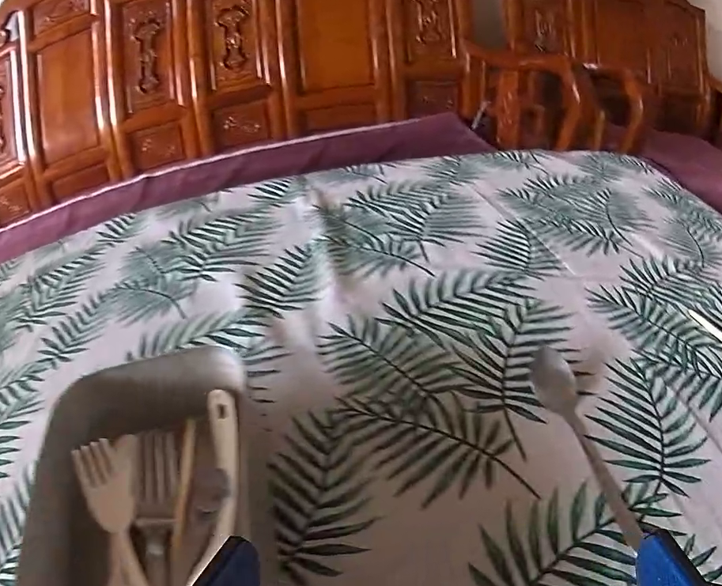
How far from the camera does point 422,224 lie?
47.2cm

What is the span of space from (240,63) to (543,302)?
106.3 cm

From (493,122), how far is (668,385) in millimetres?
912

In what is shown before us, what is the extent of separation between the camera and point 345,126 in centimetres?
120.5

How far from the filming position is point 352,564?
0.660 feet

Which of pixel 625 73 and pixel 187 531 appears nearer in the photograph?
pixel 187 531

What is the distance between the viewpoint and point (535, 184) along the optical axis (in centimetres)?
55.4

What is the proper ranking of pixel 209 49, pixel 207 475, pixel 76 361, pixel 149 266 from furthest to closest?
pixel 209 49 > pixel 149 266 > pixel 76 361 > pixel 207 475

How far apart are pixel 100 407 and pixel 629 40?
1538mm

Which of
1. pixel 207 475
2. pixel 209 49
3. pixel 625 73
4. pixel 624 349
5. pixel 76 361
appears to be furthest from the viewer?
pixel 209 49

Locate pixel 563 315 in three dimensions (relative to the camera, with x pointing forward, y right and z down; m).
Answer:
(0.339, 0.149, 0.013)

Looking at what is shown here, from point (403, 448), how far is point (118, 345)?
254 millimetres

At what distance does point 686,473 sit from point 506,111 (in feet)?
2.999

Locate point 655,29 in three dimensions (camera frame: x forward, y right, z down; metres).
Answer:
(1.147, 0.823, -0.880)

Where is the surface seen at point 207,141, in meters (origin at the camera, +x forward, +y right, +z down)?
(1.165, -0.396, -0.398)

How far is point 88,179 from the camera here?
3.756ft

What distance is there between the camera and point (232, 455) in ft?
0.828

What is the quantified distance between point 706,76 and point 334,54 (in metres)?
1.146

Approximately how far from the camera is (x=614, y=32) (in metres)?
1.154

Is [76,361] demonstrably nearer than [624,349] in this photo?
No

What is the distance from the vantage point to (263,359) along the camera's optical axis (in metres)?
0.326

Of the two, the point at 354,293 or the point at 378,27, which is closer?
the point at 354,293

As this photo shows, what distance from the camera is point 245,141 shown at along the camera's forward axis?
118.6 centimetres
